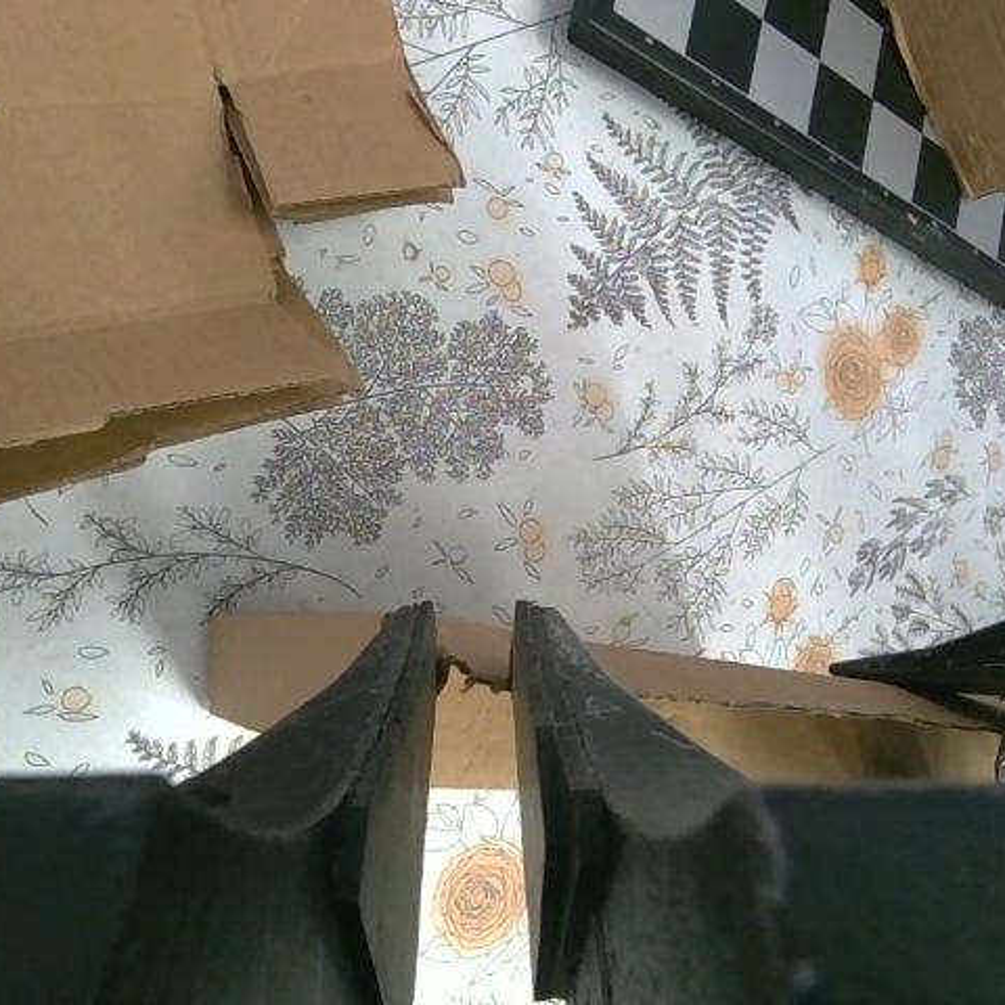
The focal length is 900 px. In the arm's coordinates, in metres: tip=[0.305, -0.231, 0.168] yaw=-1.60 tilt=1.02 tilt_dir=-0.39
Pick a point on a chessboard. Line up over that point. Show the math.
Chessboard: at (777, 68)
Going straight down, the gripper lands at: (239, 592)
Offset right in the image ≈ 0.213 m
Offset up in the image ≈ 0.219 m
Image right, in the arm's axes = (cos(yaw), sin(yaw)) = (cos(-1.60), sin(-1.60)) = (-0.029, -1.000)
Image up, in the arm's axes = (-sin(yaw), cos(yaw)) = (1.000, -0.029)
Move = offset right · image right + offset up · image up = 0.213 · (-0.029, -1.000) + 0.219 · (1.000, -0.029) = (0.213, -0.219) m
New position = tip + move = (0.305, -0.231) + (0.213, -0.219) = (0.518, -0.450) m
Distance to move = √(0.213² + (-0.219)²) = 0.305 m
Already lined up (within 0.02 m)? 0.305 ≥ 0.02, so no
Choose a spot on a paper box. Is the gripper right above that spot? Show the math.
Paper box: at (802, 727)
Going straight down, the gripper lands at: (239, 592)
Offset right in the image ≈ 0.104 m
Offset up in the image ≈ -0.030 m
Image right, in the arm's axes = (cos(yaw), sin(yaw)) = (cos(-1.60), sin(-1.60)) = (-0.029, -1.000)
Image up, in the arm's axes = (-sin(yaw), cos(yaw)) = (1.000, -0.029)
Move = offset right · image right + offset up · image up = 0.104 · (-0.029, -1.000) + (-0.030) · (1.000, -0.029) = (-0.033, -0.103) m
New position = tip + move = (0.305, -0.231) + (-0.033, -0.103) = (0.272, -0.334) m
Distance to move = √((-0.033)² + (-0.103)²) = 0.108 m
Lined up (within 0.02 m)? 0.108 ≥ 0.02, so no
